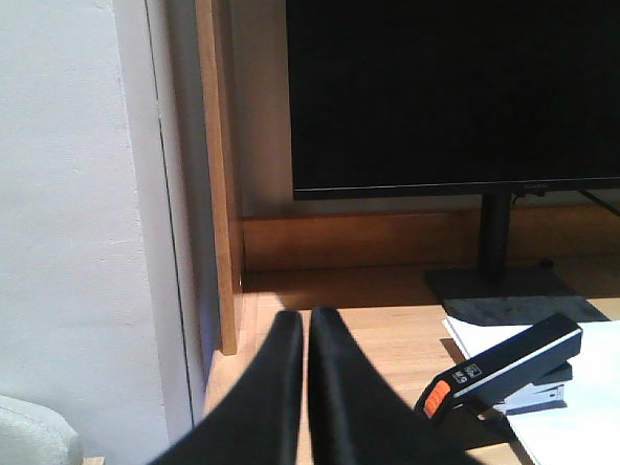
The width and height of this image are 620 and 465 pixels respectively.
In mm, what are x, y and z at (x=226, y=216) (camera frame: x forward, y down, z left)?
(496, -15, 79)

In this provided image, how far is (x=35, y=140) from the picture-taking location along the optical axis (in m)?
0.461

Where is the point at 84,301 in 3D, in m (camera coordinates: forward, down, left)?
(0.514, 0.067, 0.220)

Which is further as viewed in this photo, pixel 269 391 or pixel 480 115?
pixel 480 115

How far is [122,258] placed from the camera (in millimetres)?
501

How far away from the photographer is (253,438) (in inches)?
2.76

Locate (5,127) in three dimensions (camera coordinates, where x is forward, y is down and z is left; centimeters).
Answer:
(45.6, -9.3, 26.7)

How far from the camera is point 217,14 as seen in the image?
1.595 feet

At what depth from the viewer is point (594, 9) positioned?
0.518 metres

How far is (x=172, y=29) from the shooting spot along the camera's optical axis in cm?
61.4

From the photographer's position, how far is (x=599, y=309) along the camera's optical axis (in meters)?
0.629

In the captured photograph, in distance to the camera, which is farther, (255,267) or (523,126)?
(255,267)

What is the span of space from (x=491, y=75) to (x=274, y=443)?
1.758 ft

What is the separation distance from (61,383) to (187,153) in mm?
297

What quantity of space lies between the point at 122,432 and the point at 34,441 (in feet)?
0.301

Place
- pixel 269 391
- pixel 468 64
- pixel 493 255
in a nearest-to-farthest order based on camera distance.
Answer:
pixel 269 391 → pixel 468 64 → pixel 493 255

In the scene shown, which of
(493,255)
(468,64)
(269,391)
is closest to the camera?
(269,391)

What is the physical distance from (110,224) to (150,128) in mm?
107

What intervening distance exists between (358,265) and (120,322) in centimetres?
35.6

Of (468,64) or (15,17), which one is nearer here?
(15,17)

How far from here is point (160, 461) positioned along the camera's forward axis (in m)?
0.064

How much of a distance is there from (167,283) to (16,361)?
0.165 meters

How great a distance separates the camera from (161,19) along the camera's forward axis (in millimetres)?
568
